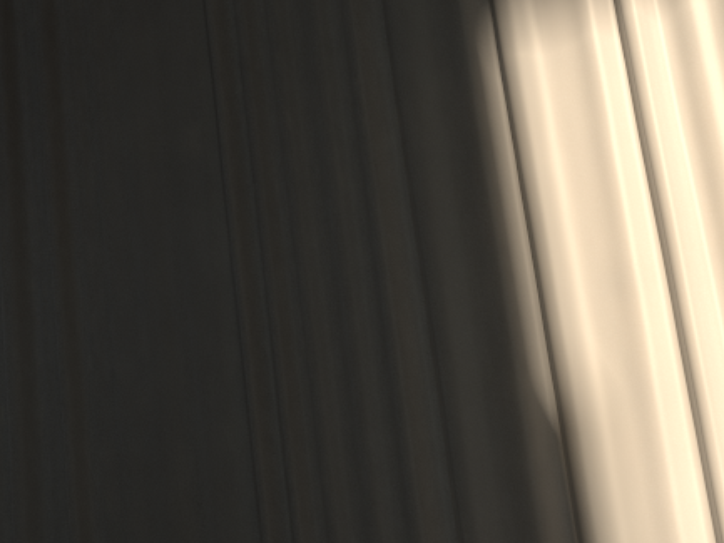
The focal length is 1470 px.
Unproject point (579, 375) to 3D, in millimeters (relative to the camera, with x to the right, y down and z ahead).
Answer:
(939, 452, 6400)

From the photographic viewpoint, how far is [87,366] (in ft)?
25.4

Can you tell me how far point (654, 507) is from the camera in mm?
6158

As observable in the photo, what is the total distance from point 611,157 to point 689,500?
1.53 metres

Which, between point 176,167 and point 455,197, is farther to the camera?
point 176,167

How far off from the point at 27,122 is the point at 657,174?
3.73 metres

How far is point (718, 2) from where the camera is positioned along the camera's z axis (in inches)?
256

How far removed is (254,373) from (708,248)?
223 centimetres

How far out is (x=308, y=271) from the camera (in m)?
7.16

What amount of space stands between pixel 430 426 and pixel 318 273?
968 millimetres

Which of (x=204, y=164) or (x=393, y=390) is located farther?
(x=204, y=164)

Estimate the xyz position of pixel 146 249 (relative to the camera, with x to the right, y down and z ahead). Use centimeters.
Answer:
(-113, -11, 764)

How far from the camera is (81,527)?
7474mm

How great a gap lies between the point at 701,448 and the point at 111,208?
3.39 meters

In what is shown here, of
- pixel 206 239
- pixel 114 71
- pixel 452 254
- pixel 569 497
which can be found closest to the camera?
pixel 569 497

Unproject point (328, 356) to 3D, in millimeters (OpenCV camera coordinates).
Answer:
(-163, 412, 7048)

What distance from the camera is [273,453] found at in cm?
708

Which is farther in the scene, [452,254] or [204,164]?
[204,164]

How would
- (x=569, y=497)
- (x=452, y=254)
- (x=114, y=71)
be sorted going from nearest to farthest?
(x=569, y=497) < (x=452, y=254) < (x=114, y=71)

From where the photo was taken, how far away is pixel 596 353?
6.43 metres

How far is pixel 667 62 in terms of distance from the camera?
658 cm

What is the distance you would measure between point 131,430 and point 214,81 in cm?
185

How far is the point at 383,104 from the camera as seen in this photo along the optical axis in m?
7.23
